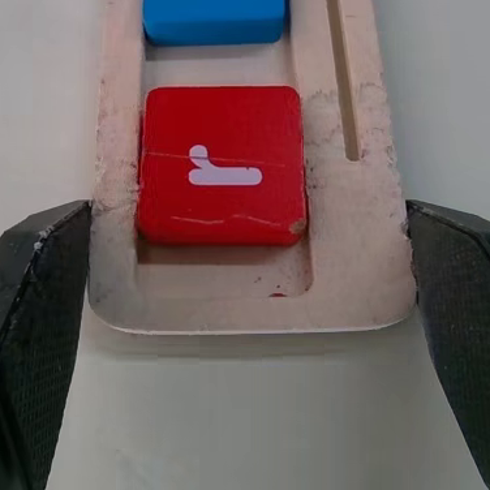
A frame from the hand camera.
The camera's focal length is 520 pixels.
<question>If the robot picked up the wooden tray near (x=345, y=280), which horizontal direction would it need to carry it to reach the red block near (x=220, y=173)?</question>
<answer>left</answer>
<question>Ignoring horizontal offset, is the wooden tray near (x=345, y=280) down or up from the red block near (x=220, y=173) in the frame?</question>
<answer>down</answer>
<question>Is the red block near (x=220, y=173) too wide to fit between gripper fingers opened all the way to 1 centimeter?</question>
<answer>yep</answer>
